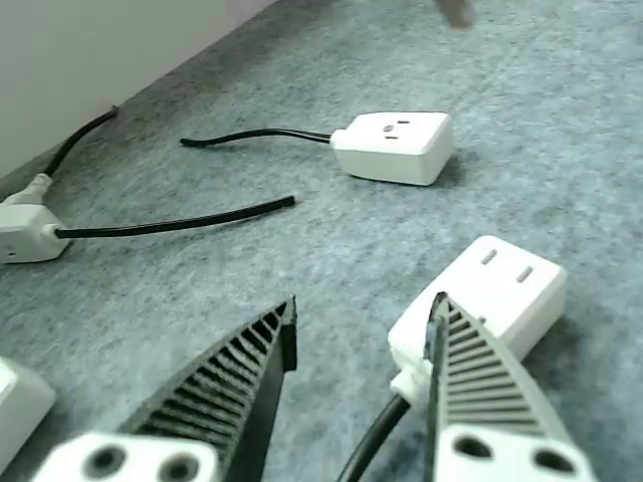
Question: Between the spot at x=223, y=365 and the spot at x=320, y=147, how far is it? Measure in mm. Number only.
Answer: 172

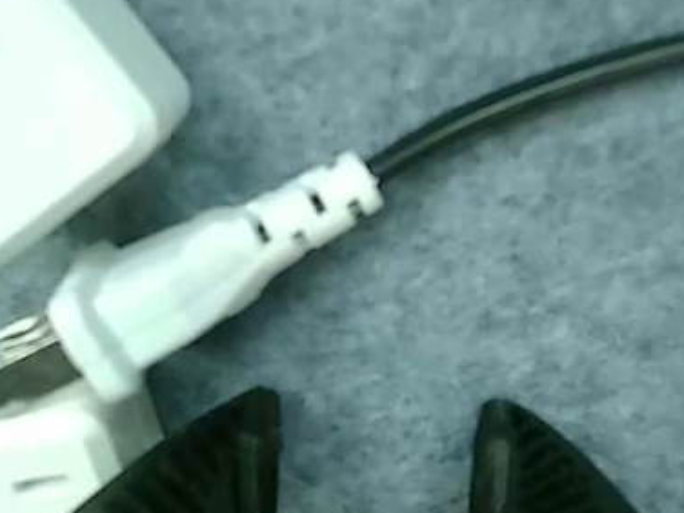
Question: Between the spot at x=523, y=222 and the spot at x=190, y=126, how far is it? Measure in mm. Number only.
Answer: 44

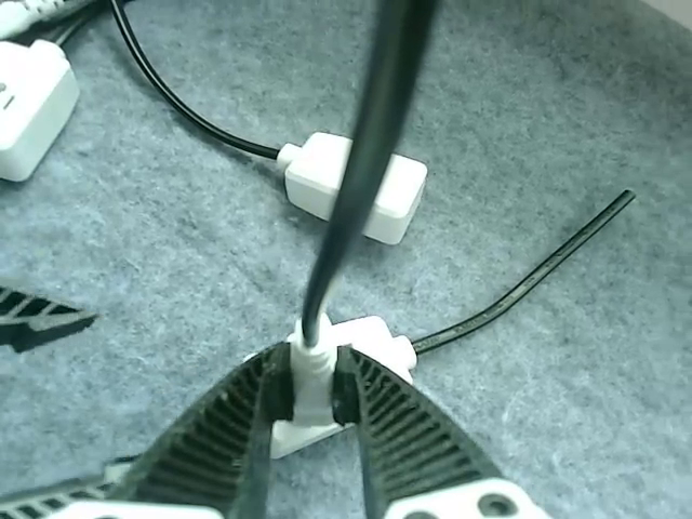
Question: Between the spot at x=324, y=448 and the spot at x=244, y=78, how far is it? Measure in mm. Number only.
Answer: 161

